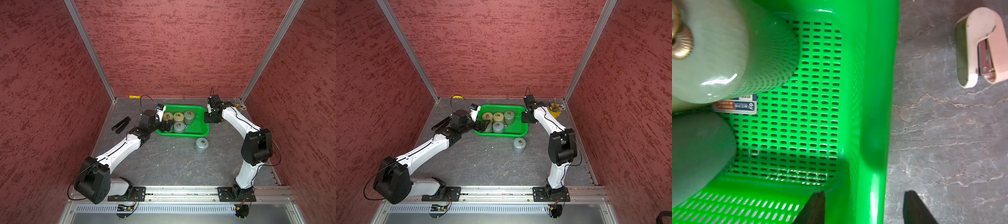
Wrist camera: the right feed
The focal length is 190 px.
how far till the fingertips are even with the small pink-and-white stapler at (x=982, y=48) Along where the gripper points, the separation between its tips and the small pink-and-white stapler at (x=982, y=48) is 11.1 cm.
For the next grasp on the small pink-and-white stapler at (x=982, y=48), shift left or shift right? Aligning the TCP with the small pink-and-white stapler at (x=982, y=48) requires a shift to the right.
